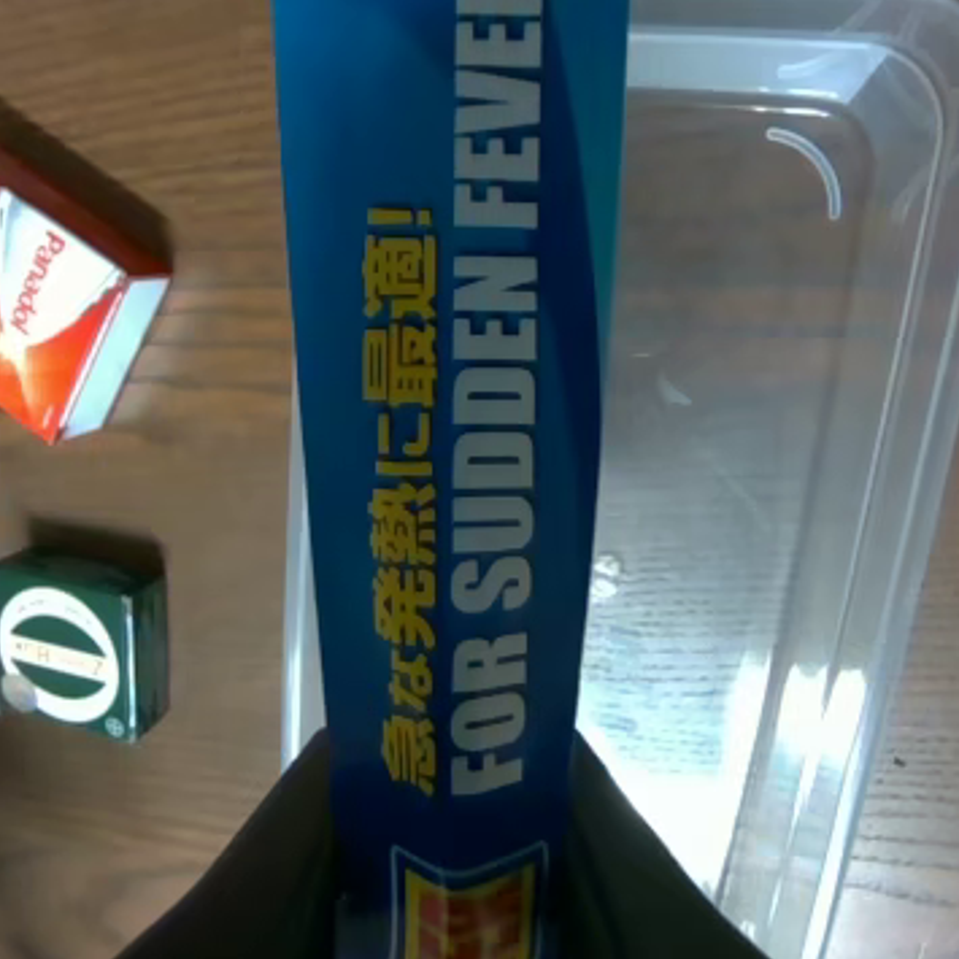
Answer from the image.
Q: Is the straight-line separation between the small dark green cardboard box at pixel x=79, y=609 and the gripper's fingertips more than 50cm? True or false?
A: False.
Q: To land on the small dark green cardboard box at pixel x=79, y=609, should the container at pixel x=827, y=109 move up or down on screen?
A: down
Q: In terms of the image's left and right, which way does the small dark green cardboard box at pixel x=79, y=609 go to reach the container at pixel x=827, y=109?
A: right
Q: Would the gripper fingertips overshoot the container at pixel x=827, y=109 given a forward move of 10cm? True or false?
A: False.
